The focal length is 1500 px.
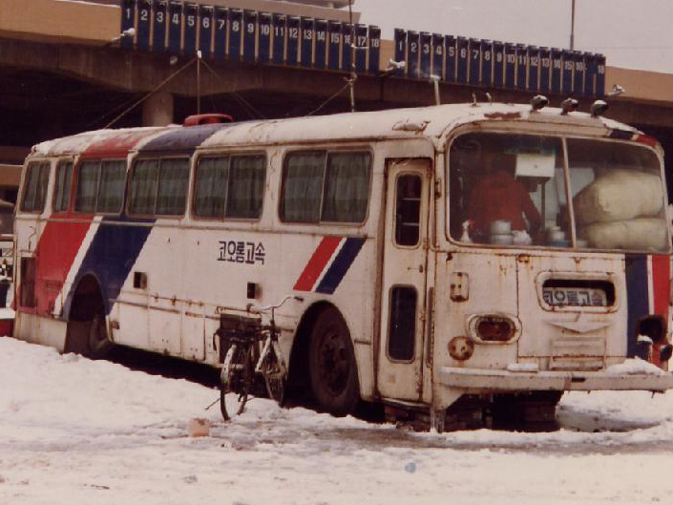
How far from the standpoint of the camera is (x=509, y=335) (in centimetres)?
1233

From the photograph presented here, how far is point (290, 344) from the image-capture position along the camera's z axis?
1417 cm

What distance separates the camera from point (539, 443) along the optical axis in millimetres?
11959

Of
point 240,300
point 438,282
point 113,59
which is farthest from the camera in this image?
point 113,59

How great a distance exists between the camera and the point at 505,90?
51.1 metres

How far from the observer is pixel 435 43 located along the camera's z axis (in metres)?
47.9

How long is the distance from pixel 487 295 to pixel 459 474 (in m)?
2.47

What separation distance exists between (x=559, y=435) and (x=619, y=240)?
1892mm

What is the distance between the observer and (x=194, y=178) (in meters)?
16.5

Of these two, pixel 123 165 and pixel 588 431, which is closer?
pixel 588 431

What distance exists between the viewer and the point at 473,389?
12212mm

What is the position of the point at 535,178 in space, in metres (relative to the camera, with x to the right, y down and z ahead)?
(1.69, -0.63, 12.78)

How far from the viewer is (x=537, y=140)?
12856 millimetres

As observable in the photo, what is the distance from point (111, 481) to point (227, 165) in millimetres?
6636

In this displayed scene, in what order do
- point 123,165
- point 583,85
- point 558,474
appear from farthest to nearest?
point 583,85, point 123,165, point 558,474

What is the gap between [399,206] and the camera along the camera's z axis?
42.2ft

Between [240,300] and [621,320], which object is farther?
[240,300]

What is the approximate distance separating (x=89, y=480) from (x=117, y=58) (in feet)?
113

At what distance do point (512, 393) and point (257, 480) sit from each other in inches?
149

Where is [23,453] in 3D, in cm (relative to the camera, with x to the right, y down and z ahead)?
(-225, 145, 1082)

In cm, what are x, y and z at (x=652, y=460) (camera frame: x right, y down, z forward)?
(232, 153, 1100)

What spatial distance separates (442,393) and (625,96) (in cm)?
4068
